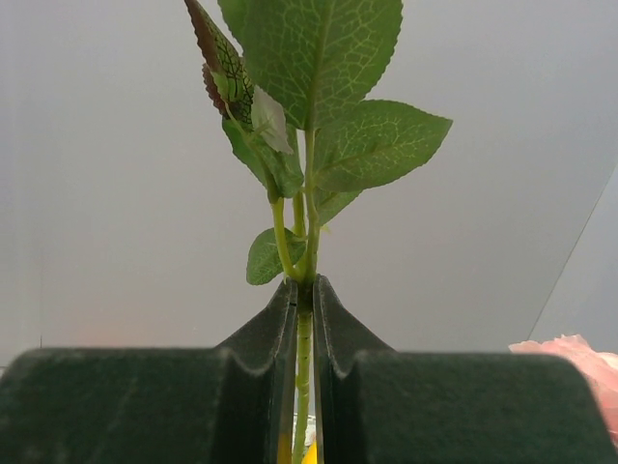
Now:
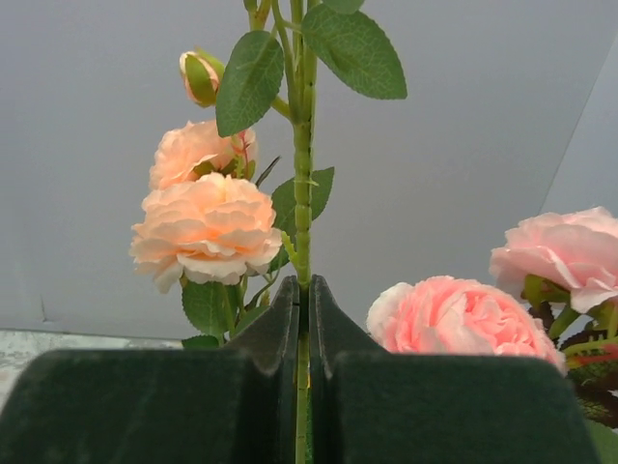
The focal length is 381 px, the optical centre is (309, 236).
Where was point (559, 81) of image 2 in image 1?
[565, 192]
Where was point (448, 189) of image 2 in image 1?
[455, 279]
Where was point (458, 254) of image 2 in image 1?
[460, 341]
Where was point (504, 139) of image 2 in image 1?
[512, 238]
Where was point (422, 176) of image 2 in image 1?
[432, 264]
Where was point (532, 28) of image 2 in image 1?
[542, 144]
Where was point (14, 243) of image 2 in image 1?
[28, 283]
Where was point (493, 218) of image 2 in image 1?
[497, 310]
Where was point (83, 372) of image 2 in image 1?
on the gripper
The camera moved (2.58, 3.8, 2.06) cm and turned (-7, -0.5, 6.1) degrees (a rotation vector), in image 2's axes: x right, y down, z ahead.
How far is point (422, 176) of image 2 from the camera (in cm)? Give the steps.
Match in image 1: (432, 264)
Lens distortion: small
With the camera's turn undone = (432, 264) rotated by (7, 0.5, -6.1) degrees = (436, 204)
Parallax in y = 204 - 176 = 28 px
Pixels from centre = 204 - 236 = -32 px
Depth = (focal length · move down - pixels from centre · move ahead) / parallax = (381 · 3.8 - (-32) · 2.06) / 28 = (1447.8 - (-65.92)) / 28 = 1513.72 / 28 = 54.1 cm
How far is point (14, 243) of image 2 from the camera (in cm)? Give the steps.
Match in image 1: (28, 283)
Lens distortion: small
With the camera's turn undone = (28, 283) rotated by (7, 0.5, -6.1) degrees = (40, 265)
Parallax in x = 40 - 14 = 26 px
Pixels from centre = 40 - 309 = -269 px
Depth = (focal length · move right - pixels from centre · move ahead) / parallax = (381 · 2.58 - (-269) · 2.06) / 26 = (982.98 - (-554.14)) / 26 = 1537.12 / 26 = 59.1 cm
